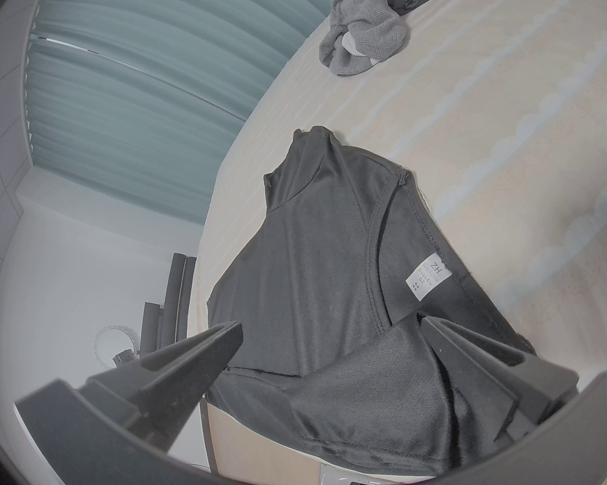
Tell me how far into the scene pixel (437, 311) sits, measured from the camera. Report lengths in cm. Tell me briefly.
The distance between the lens and pixel (437, 311) is 10.5 cm.
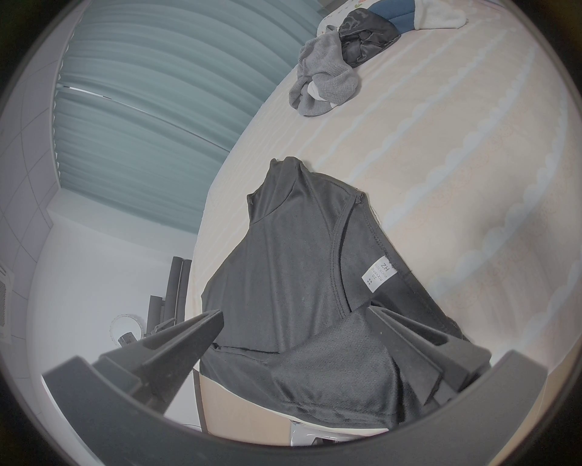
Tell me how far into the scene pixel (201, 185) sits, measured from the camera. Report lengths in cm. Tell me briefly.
The distance between the lens and pixel (201, 185) is 172.6 cm.
